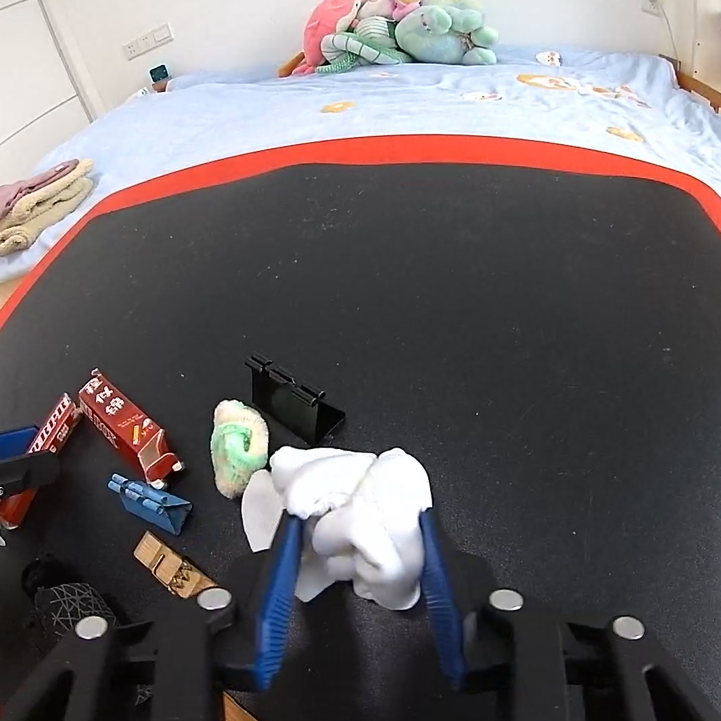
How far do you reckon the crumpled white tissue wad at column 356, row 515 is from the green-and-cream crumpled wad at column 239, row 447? Roughly 2.5 in.
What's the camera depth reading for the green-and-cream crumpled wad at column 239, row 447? Roughly 5.9 in.
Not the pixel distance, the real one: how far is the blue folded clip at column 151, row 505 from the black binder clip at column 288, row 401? Roughly 2.6 in.
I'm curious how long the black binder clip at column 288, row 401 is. Roughly 1.7 in.
